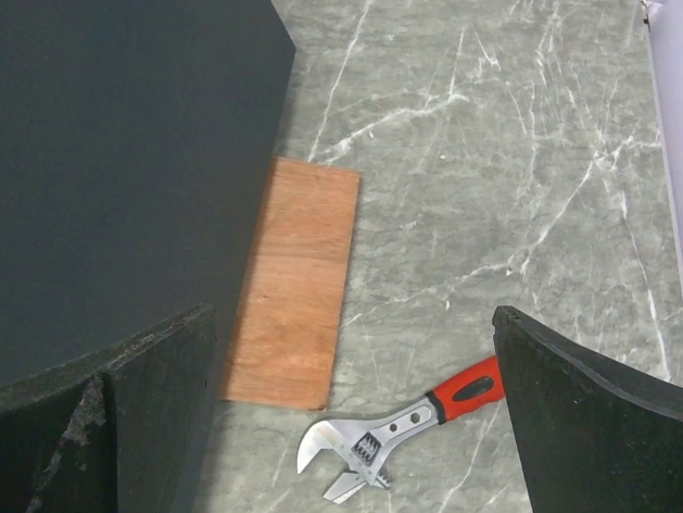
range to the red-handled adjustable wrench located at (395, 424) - 399 mm
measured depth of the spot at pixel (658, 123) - 530 mm
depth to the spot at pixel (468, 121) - 496 mm
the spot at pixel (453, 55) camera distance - 516 mm
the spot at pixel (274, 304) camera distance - 411 mm
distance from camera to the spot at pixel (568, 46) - 540 mm
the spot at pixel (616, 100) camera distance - 528 mm
